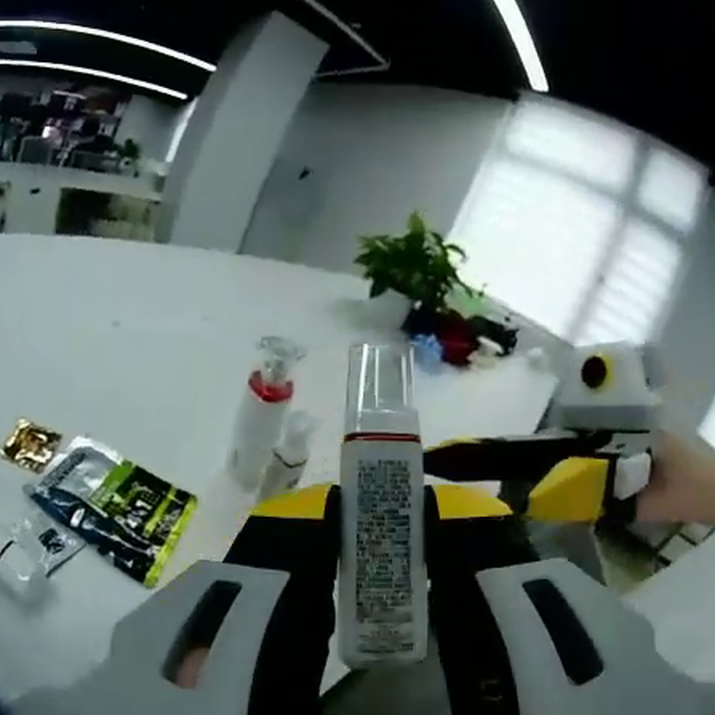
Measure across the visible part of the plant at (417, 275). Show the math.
Physical span ≈ 26.6 cm
Edge pixels: (399, 237), (433, 309)
Span in the image = √((433 - 399)² + (309 - 237)²) = 80 px
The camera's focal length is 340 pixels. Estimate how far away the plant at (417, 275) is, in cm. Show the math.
Distance = focal length × physical span / span in the image = 340 × 26.6 / 80 = 113.0 cm
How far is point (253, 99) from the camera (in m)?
2.07
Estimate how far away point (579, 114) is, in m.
1.74
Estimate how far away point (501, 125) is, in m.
2.09
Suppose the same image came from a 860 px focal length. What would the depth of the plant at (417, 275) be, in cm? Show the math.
Distance = focal length × physical span / span in the image = 860 × 26.6 / 80 = 285.9 cm
